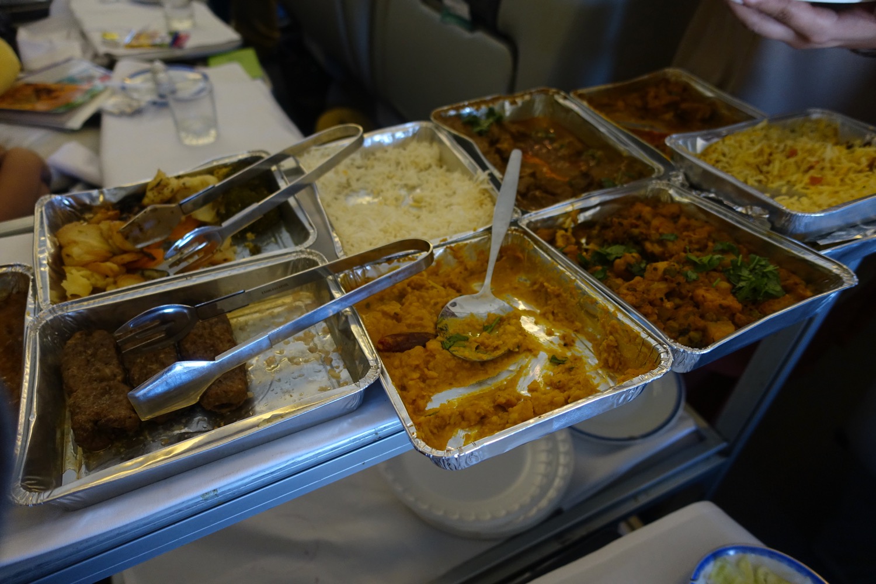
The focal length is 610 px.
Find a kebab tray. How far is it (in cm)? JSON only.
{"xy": [190, 431], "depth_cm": 43.3}
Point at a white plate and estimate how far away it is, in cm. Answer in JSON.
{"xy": [486, 487], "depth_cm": 59.5}
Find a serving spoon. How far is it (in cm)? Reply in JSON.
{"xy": [482, 303], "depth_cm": 53.5}
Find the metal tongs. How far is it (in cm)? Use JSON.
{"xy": [203, 373], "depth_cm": 40.7}
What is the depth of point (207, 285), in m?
0.51
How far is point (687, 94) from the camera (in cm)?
83.9
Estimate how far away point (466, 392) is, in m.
0.48
